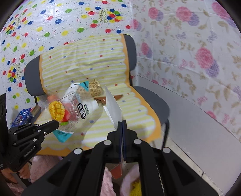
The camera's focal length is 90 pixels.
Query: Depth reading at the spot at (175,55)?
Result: 43.4 cm.
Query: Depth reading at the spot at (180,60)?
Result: 41.6 cm.
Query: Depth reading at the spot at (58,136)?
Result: 16.5 cm.
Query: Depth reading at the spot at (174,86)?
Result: 53.5 cm.
